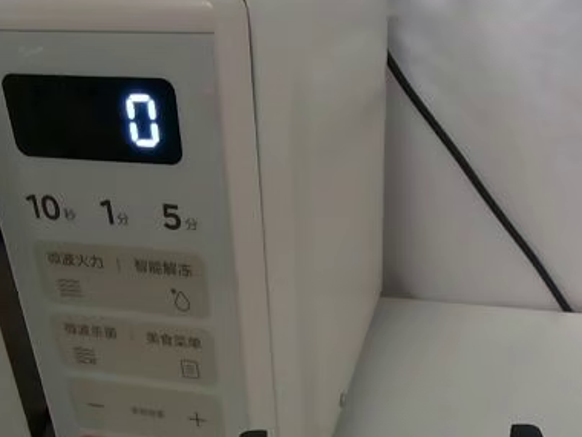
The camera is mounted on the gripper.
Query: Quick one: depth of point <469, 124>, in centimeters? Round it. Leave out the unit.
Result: 44
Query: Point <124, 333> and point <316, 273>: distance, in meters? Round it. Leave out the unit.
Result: 0.09
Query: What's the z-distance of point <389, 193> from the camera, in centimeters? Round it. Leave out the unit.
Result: 48
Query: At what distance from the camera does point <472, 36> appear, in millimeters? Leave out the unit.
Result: 413
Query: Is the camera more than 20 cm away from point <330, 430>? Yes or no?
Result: yes
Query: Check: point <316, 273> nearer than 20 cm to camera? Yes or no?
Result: no
